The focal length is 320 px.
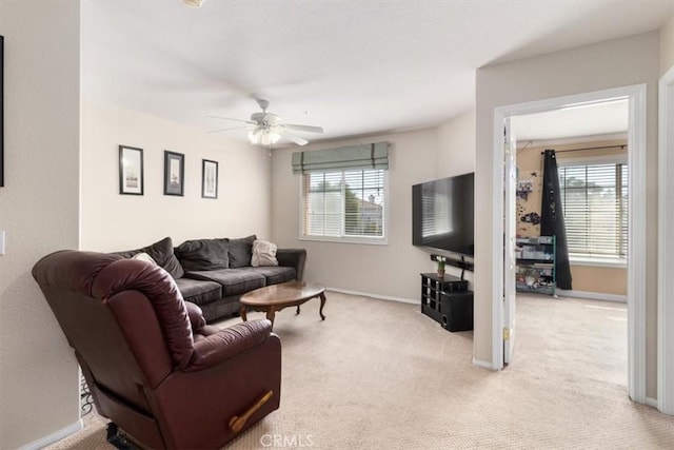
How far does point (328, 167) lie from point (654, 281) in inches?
156

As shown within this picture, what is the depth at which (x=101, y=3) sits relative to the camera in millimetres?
1812

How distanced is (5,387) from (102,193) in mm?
2428

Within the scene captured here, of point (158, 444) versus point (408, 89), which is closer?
point (158, 444)

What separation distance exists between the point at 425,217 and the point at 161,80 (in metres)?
3.23

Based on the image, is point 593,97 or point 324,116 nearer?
point 593,97

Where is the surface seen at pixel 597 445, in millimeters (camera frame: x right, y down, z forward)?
(1407, 1189, 1701)

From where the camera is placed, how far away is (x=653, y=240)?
2.03 meters

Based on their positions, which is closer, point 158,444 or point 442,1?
point 158,444

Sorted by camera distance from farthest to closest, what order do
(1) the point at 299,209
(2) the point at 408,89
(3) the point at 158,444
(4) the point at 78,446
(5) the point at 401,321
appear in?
(1) the point at 299,209
(5) the point at 401,321
(2) the point at 408,89
(4) the point at 78,446
(3) the point at 158,444

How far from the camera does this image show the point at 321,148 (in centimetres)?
522

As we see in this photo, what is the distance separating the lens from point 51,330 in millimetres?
1667

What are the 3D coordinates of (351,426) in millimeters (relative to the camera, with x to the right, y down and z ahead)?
(83, 1173, 1837)

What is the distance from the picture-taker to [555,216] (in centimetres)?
492

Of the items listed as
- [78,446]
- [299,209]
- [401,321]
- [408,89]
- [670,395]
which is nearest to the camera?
[78,446]

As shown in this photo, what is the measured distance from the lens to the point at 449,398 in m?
2.11

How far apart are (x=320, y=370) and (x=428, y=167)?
10.0 ft

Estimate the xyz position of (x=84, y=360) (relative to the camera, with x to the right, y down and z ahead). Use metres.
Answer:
(-1.30, 0.70, 1.62)

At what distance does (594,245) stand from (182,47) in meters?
5.96

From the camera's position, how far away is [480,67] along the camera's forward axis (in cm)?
254

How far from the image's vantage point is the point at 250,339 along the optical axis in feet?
5.47

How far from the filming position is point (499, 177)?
2473mm

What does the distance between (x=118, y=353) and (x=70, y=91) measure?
57.0 inches
